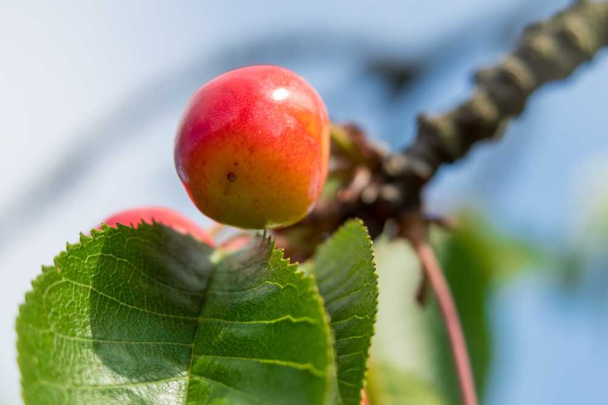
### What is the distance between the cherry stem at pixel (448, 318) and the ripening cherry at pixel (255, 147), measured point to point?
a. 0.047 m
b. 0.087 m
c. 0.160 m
a

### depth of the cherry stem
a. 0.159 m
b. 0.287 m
a

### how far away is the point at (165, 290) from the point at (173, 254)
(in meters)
0.007 m

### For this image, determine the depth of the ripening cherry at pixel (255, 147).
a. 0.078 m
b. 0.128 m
b

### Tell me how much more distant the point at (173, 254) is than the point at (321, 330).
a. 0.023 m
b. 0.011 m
a

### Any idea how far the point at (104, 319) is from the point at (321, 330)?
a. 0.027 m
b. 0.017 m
a

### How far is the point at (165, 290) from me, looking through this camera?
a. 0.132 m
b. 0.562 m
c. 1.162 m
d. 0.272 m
a

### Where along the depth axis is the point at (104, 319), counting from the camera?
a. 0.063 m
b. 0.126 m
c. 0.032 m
b

